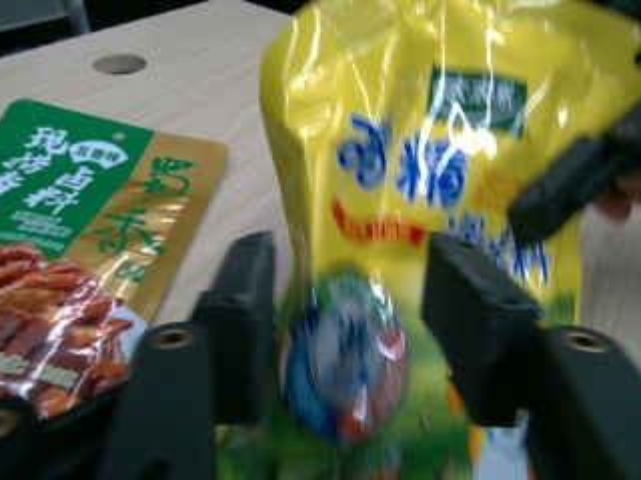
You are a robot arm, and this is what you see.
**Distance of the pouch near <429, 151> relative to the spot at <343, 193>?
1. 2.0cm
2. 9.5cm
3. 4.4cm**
3

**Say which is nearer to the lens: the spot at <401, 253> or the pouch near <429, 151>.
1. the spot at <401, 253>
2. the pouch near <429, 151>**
1

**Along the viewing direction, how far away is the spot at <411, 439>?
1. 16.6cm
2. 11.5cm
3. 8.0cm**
2

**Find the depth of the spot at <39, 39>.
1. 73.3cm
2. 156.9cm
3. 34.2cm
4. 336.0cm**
2

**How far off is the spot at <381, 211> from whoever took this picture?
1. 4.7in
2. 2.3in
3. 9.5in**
1

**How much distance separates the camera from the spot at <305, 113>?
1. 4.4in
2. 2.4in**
1

